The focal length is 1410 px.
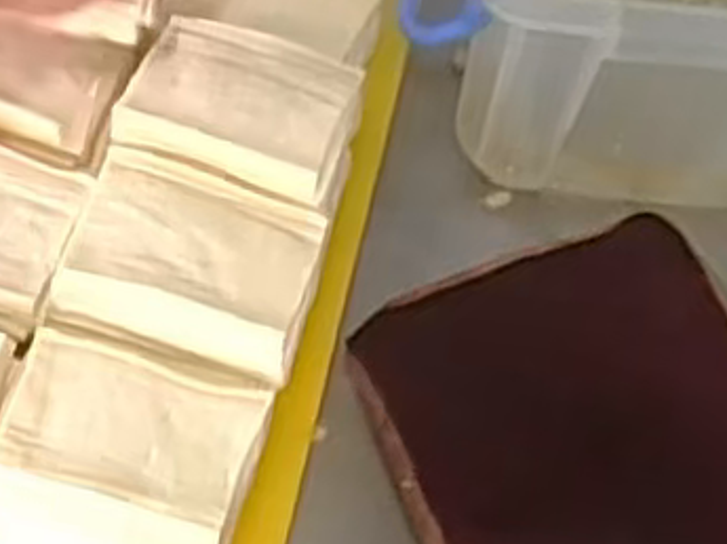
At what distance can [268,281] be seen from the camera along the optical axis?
439 mm

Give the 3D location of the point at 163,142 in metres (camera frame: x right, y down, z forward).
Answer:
(-0.065, -0.042, 0.456)

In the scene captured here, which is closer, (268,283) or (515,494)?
(268,283)

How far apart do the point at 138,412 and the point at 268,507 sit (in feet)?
0.257

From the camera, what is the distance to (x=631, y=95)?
0.527 meters

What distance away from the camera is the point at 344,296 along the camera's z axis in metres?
0.519

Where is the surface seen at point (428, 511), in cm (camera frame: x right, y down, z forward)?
(2.2, 8.3, 48.7)

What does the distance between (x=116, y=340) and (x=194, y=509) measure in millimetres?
61

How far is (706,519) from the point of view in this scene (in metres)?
0.489

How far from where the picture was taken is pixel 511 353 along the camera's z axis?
0.507 meters

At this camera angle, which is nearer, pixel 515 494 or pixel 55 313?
pixel 55 313

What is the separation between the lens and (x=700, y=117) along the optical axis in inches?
21.34

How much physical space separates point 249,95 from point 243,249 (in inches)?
2.25

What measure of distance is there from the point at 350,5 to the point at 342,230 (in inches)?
3.18

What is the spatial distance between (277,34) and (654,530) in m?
0.212

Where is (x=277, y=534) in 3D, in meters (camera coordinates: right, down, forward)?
(-0.029, 0.090, 0.477)

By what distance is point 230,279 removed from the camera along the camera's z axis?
1.433ft

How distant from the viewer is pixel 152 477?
408 mm

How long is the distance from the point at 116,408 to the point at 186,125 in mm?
100

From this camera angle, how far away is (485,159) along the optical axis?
1.761ft

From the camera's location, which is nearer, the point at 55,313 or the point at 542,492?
the point at 55,313
